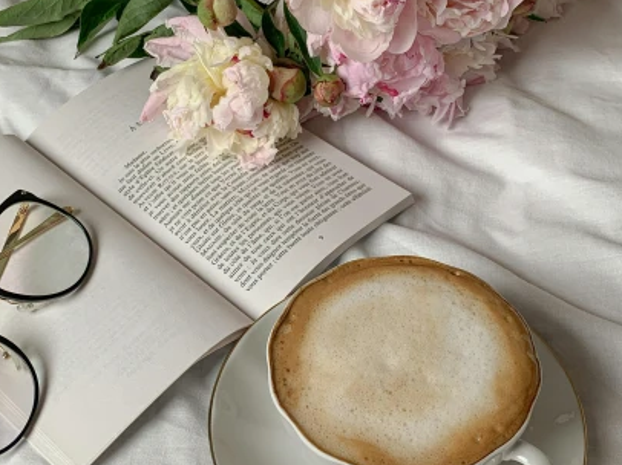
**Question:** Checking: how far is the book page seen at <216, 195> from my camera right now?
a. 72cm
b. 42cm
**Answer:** a

